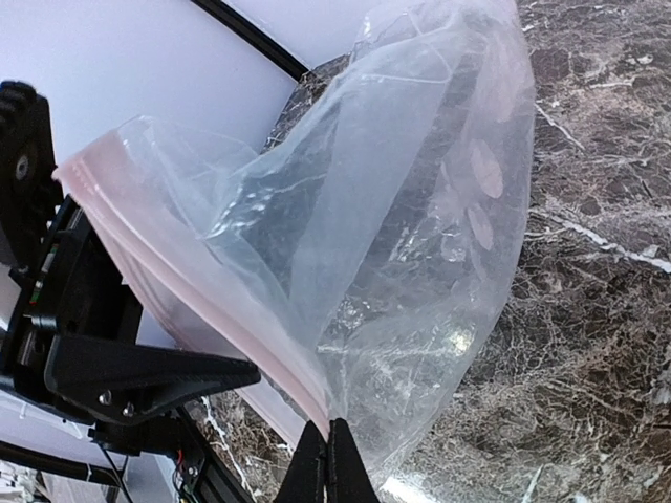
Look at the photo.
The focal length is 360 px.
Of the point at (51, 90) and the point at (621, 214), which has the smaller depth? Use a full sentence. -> Comparing the point at (51, 90) with the point at (621, 214), the nearer to the camera is the point at (621, 214).
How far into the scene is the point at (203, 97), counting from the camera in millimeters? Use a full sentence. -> The camera sees the point at (203, 97) at a depth of 661mm.
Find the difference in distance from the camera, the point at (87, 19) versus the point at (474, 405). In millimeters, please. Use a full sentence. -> The front-to-back separation from the point at (474, 405) back to the point at (87, 19) is 256mm.
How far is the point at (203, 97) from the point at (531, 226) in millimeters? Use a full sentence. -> The direct distance between the point at (203, 97) and the point at (531, 226) works out to 651mm.
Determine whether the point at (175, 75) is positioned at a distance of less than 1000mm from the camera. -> Yes.
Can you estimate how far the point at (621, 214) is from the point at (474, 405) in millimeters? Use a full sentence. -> From the point at (474, 405) to the point at (621, 214) it is 176mm.
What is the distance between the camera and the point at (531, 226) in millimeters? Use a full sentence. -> The point at (531, 226) has a depth from the camera of 251mm.
